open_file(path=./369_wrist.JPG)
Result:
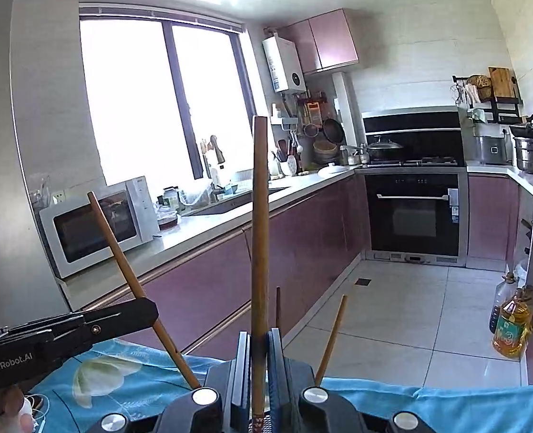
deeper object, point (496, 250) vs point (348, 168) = point (348, 168)
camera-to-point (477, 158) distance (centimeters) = 189
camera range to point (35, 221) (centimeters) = 52
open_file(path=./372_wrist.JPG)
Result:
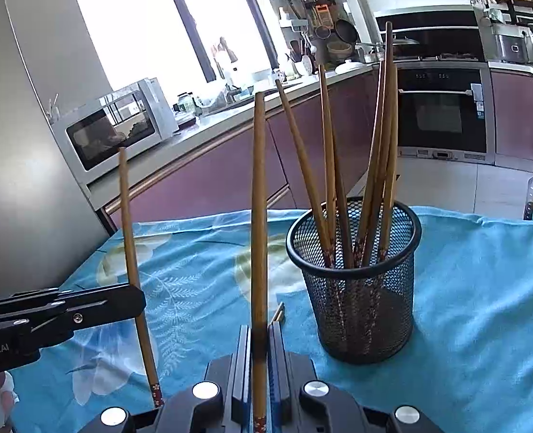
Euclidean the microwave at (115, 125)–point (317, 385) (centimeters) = 103
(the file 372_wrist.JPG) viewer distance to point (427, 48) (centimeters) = 186
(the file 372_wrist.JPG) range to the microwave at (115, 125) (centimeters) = 88
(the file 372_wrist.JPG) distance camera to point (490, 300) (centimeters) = 20
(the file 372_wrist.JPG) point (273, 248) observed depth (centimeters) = 37
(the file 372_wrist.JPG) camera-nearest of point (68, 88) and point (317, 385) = point (317, 385)
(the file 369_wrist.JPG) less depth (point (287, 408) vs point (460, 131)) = point (287, 408)
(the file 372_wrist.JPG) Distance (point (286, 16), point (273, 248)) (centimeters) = 234
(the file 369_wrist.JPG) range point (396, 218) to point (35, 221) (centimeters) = 230
